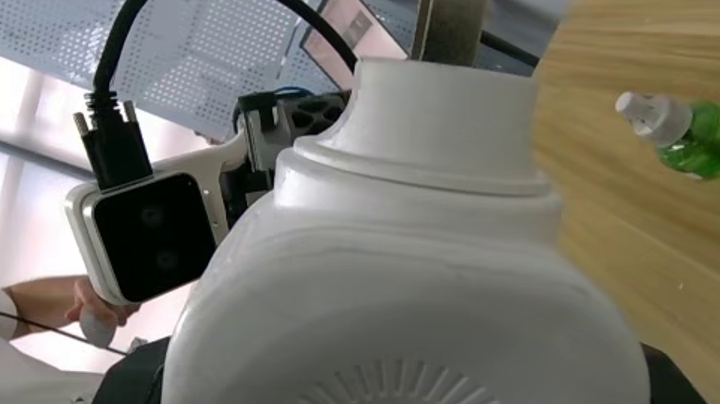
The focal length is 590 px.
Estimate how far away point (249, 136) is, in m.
0.205
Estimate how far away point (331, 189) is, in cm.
6.8
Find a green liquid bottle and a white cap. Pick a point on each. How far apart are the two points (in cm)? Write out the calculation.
Green liquid bottle: pixel (702, 138), depth ≈ 34.6 cm
White cap: pixel (659, 117), depth ≈ 34.8 cm
Difference across the image ≈ 2.8 cm
Depth difference = 34.8 - 34.6 = 0.2 cm
Straight-line distance = √(difference across the image² + depth difference²) = √(2.8² + 0.2²) = 2.8 cm
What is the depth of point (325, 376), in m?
0.066
